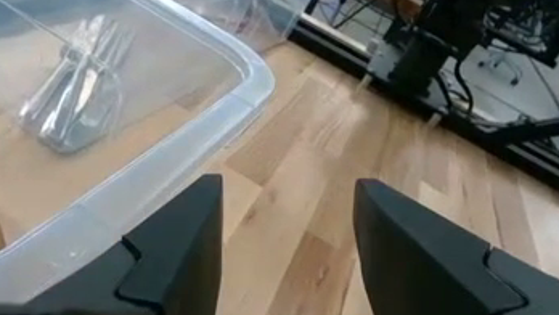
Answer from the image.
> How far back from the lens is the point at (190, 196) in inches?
3.7 inches
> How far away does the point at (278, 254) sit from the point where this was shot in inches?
14.4 inches
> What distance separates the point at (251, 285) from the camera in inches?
13.0 inches
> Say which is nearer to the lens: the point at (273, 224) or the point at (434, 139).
the point at (273, 224)
